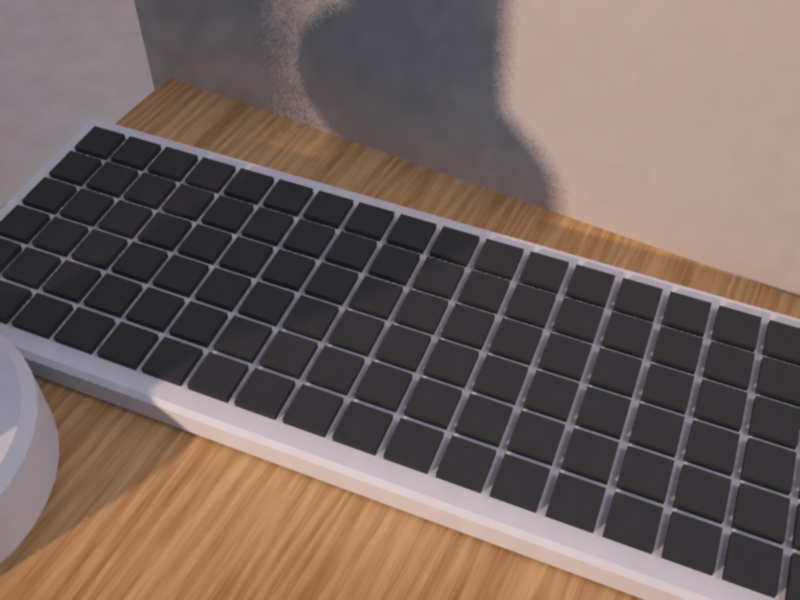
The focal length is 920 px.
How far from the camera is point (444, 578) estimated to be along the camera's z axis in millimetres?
300

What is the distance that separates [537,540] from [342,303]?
0.12 meters

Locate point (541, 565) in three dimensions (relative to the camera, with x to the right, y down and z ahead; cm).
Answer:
(4.7, 8.8, 30.3)

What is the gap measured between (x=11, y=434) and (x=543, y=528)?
173 millimetres

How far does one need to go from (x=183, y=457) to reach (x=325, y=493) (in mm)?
53

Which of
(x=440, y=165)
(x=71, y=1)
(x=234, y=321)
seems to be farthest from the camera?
(x=71, y=1)

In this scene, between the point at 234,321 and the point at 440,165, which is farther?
the point at 440,165

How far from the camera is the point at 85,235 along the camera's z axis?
1.249 ft

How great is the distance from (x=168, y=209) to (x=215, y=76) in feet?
0.34

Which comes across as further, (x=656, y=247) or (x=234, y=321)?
(x=656, y=247)

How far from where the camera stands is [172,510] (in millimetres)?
315

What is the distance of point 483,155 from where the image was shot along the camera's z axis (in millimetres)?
410

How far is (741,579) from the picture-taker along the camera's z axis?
0.928ft

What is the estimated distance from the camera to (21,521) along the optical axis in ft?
0.98

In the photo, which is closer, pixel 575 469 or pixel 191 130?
pixel 575 469

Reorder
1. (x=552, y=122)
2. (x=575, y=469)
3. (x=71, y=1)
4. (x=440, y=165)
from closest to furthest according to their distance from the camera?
(x=575, y=469), (x=552, y=122), (x=440, y=165), (x=71, y=1)

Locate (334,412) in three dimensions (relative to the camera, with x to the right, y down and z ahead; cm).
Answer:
(-2.3, 3.9, 32.1)

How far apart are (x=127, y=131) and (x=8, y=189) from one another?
149.7cm

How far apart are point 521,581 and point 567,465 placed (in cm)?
4.1

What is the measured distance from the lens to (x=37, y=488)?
0.30 m

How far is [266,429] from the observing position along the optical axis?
320mm

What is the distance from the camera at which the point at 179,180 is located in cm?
40.2

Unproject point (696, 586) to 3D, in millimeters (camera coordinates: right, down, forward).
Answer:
(92, 89, 284)
